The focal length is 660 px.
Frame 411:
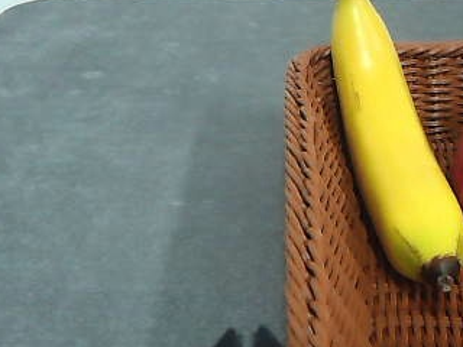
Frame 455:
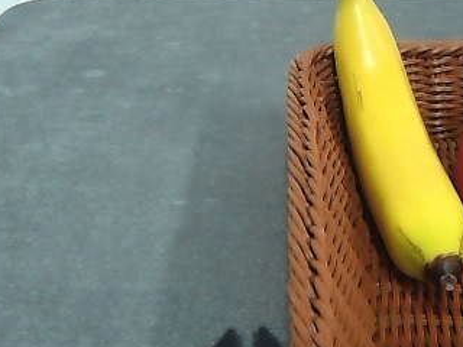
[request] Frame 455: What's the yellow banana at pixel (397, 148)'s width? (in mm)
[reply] 38 millimeters
